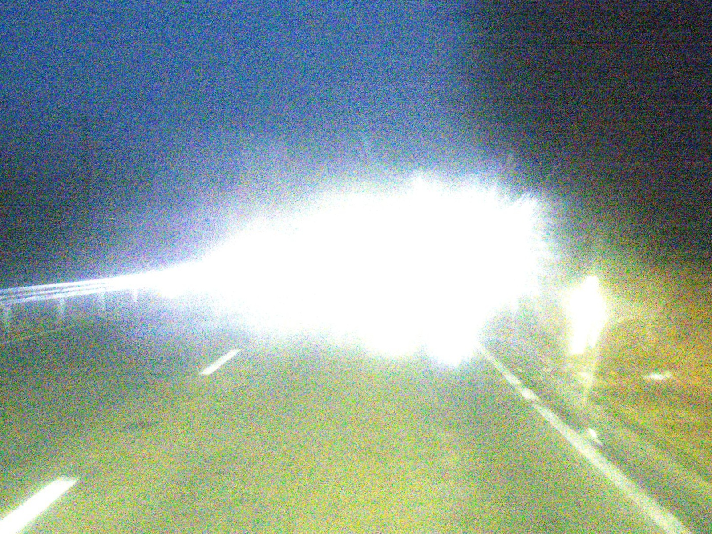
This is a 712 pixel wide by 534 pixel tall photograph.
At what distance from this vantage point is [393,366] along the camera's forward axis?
1774 cm

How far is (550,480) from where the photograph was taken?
958 cm

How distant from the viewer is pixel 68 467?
9851 mm

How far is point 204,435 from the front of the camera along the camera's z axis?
38.1 feet

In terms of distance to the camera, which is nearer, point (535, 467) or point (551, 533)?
point (551, 533)

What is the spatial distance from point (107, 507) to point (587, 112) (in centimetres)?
2028

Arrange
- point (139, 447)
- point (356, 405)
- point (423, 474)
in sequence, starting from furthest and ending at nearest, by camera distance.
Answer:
point (356, 405)
point (139, 447)
point (423, 474)

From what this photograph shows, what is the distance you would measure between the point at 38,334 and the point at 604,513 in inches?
675

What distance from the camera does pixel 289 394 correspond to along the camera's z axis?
580 inches

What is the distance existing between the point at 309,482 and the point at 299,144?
176ft

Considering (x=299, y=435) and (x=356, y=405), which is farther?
(x=356, y=405)

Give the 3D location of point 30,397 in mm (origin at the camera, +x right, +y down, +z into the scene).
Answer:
(-3043, 1213, 14317)

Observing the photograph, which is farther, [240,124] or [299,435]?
[240,124]

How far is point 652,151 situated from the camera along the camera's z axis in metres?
24.7

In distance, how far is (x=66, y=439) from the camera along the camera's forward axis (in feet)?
37.4

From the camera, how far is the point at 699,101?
22.3 metres

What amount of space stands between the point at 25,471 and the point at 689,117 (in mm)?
14460

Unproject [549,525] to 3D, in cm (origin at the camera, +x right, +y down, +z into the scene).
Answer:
(103, 136, 808)

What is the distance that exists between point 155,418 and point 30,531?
5311mm

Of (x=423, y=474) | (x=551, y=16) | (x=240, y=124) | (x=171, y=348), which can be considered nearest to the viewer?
(x=423, y=474)

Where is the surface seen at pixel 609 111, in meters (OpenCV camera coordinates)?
(4.38, -2.67, 26.30)

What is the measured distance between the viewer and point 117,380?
16.5 metres

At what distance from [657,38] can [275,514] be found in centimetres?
1908
